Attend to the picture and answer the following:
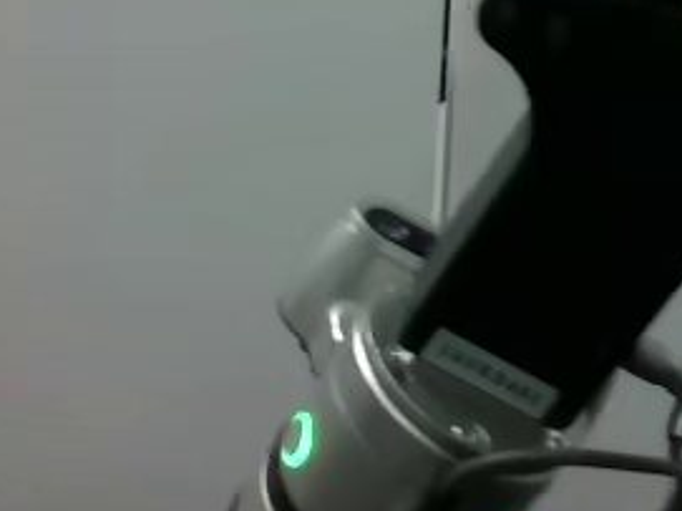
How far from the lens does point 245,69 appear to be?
650mm

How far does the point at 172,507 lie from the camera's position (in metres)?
0.647

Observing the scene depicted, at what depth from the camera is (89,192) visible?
0.647m

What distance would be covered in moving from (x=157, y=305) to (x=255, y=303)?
0.130 ft

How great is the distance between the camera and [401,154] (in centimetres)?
65.3

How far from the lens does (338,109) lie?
2.137 ft

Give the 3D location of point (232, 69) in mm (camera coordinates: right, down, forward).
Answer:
(-46, -79, 650)

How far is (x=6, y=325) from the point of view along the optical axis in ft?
2.115

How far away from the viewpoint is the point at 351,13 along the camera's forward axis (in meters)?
0.652

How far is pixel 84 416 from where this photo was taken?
0.645m

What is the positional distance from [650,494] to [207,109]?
251 mm

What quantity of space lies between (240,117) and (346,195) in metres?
0.055

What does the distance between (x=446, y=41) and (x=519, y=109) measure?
4.3 centimetres

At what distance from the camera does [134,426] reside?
0.646m

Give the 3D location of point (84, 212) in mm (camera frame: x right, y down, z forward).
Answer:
(-104, -18, 646)

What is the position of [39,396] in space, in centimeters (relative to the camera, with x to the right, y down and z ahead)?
(-12.0, 5.6, 64.4)
